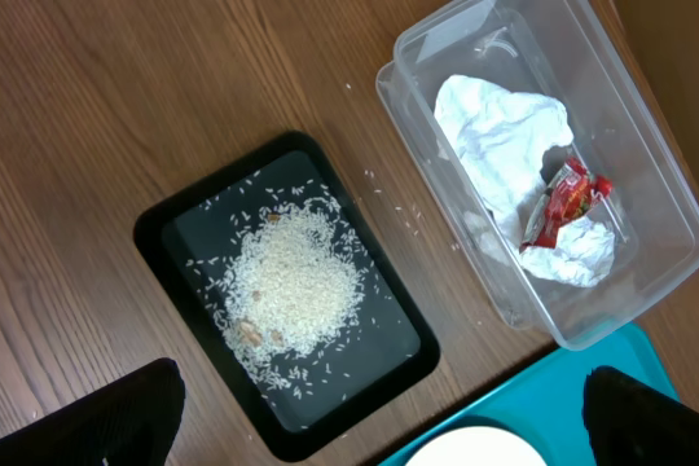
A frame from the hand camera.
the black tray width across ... 8 inches
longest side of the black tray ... 11 inches
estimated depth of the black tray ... 16 inches
